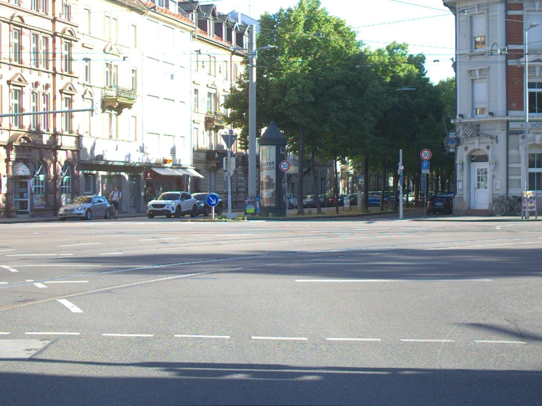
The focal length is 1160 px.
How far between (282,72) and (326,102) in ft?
14.9

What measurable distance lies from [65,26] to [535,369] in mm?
66851

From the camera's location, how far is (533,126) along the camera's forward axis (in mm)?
57520

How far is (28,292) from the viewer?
14.9 meters

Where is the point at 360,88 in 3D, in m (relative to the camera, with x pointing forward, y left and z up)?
(70.18, -5.43, 6.90)

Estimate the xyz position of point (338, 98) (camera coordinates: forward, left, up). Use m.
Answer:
(69.13, -4.03, 6.17)

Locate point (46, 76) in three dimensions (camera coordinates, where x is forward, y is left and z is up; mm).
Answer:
(70927, 13735, 7726)

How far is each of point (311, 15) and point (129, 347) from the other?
5974 cm

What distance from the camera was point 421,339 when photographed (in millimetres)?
11170

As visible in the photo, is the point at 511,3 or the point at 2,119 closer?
the point at 511,3

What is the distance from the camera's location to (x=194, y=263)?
2036 centimetres

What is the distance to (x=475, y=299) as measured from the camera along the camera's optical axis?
14749mm

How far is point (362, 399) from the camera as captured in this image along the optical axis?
320 inches

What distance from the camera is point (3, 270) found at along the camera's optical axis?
18.3 m

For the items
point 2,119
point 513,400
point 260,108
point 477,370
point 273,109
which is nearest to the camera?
point 513,400

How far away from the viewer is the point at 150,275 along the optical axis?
1742 cm

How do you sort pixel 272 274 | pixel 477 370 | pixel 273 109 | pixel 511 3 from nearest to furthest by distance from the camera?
pixel 477 370, pixel 272 274, pixel 511 3, pixel 273 109

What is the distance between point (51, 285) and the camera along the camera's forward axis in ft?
52.3

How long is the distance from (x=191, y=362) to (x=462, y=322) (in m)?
4.07

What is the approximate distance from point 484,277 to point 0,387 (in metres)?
11.0

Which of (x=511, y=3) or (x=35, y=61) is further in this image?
(x=35, y=61)

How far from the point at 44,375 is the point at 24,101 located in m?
61.7
